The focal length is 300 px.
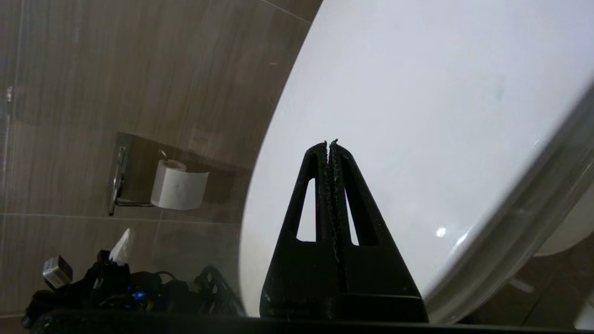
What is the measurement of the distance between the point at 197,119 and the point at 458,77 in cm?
61.8

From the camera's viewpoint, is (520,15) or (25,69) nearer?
(520,15)

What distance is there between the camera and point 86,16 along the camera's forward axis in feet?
1.839

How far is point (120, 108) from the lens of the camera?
0.638 m

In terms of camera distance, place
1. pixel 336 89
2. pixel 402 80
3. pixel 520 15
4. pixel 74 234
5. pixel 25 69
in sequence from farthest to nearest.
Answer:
pixel 74 234, pixel 25 69, pixel 336 89, pixel 402 80, pixel 520 15

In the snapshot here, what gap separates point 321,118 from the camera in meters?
0.388

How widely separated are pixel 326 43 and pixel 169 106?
0.433 metres

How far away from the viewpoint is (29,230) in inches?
25.39

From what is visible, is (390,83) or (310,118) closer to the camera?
(390,83)

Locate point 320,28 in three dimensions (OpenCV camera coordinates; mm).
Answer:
(33, -206, 440)

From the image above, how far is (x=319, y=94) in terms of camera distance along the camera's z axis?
1.326 feet

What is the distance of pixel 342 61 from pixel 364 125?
10.6 cm

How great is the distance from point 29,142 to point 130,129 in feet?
0.582

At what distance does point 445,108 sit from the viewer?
0.237m

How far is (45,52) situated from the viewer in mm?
550

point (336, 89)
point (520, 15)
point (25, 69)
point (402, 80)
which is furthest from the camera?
point (25, 69)

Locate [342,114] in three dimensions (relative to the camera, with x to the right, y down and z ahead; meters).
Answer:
(0.051, -0.063, 0.352)

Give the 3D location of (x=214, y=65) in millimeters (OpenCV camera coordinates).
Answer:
(-197, -241, 698)

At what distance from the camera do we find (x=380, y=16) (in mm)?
326

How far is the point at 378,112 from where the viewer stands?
30.1 cm

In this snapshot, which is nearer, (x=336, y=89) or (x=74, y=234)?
(x=336, y=89)

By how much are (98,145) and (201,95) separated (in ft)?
0.807

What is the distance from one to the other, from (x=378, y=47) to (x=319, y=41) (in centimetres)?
14.0
